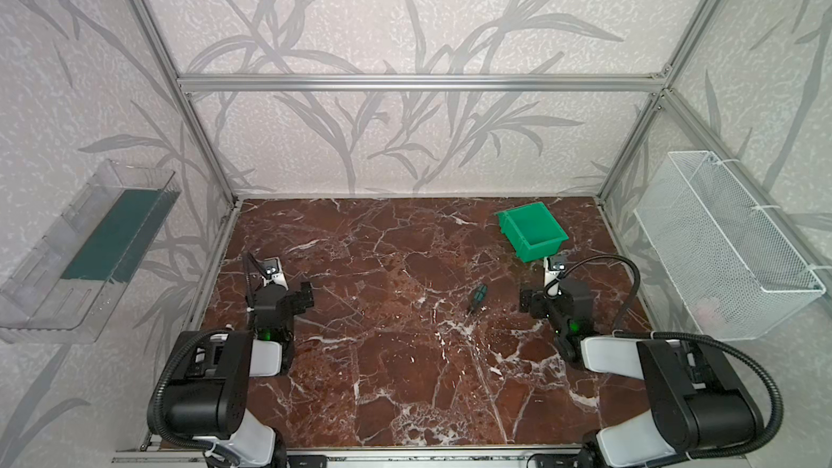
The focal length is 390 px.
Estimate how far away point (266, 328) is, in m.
0.736
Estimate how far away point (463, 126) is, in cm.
109.2
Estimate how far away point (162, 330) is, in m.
0.940
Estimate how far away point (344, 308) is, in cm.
99.2
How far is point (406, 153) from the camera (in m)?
1.160
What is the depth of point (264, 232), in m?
1.153
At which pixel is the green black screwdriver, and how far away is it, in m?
(482, 293), 0.997 m
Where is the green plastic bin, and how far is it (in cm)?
(531, 231), 105.2 cm
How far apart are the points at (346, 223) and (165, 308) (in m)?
0.509
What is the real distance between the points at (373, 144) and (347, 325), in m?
0.517
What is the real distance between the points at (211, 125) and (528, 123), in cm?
87.2
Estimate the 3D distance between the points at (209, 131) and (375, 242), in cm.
54.9
